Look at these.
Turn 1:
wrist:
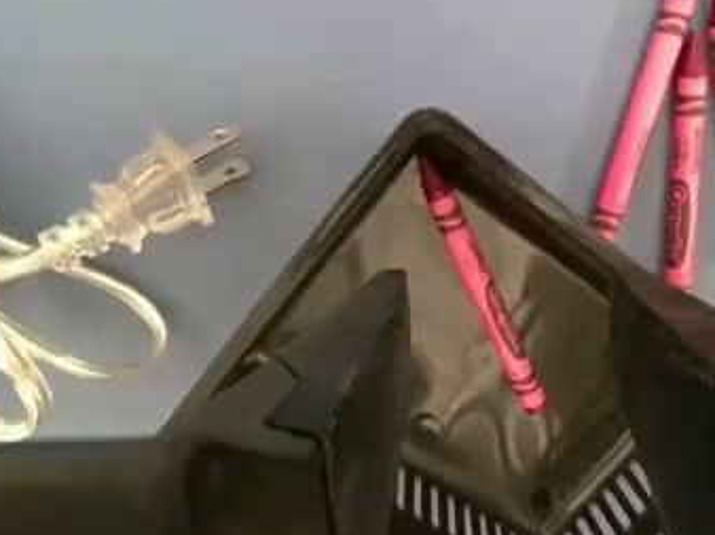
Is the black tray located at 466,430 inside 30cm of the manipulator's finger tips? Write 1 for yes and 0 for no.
1
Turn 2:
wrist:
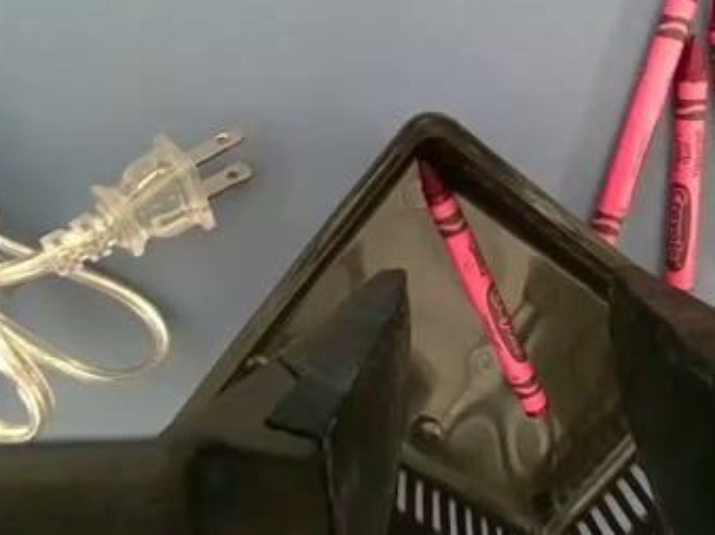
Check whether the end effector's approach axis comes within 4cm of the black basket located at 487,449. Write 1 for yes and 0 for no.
0
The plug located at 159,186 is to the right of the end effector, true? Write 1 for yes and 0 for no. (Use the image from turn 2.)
0
